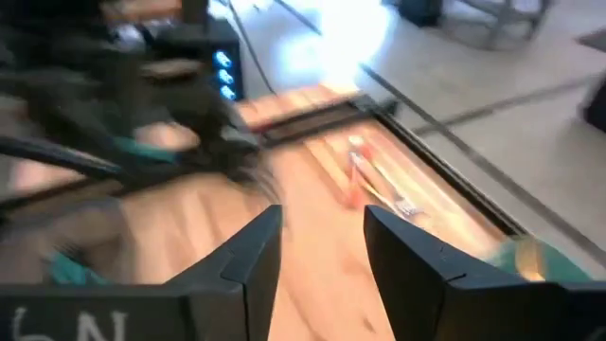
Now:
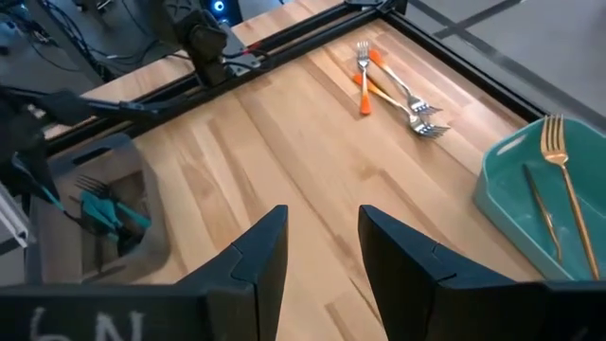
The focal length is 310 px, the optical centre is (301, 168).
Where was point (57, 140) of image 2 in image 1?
[38, 189]
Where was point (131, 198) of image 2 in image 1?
[102, 263]
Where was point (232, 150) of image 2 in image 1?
[218, 225]
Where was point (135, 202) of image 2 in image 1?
[107, 268]
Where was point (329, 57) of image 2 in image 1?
[324, 146]
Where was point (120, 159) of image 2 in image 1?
[100, 219]
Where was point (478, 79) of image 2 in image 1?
[460, 187]
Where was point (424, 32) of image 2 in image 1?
[414, 138]
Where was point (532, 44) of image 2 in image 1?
[505, 150]
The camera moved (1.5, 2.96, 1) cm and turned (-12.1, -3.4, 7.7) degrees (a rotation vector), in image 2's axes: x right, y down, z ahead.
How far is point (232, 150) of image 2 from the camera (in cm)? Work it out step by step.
Same point in image 1: (218, 225)
Lens distortion: small
Corrected for the turn = (218, 225) rotated by (12.1, 3.4, -7.7) degrees = (243, 168)
Disparity in y = 168 - 150 = 18 px
Pixels from centre = 168 - 168 = 0 px
Depth = (focal length · move down - pixels from centre · move ahead) / disparity = (310 · 2.96 - 0 · 1) / 18 = (917.6 - 0) / 18 = 917.6 / 18 = 51.0 cm
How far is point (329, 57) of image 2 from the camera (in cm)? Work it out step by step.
Same point in image 1: (324, 146)
Lens distortion: small
Corrected for the turn = (324, 146) rotated by (12.1, 3.4, -7.7) degrees = (336, 74)
Disparity in y = 74 - 57 = 17 px
Pixels from centre = 74 - 168 = -94 px
Depth = (focal length · move down - pixels from centre · move ahead) / disparity = (310 · 2.96 - (-94) · 1) / 17 = (917.6 - (-94)) / 17 = 1011.6 / 17 = 59.5 cm
